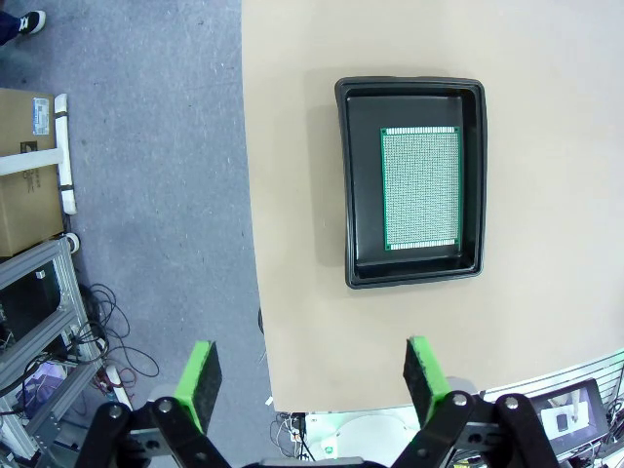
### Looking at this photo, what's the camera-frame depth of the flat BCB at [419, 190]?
33 centimetres

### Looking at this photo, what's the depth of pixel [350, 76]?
30 centimetres

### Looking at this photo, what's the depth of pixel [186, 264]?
129 centimetres

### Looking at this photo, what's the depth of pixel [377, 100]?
30 centimetres

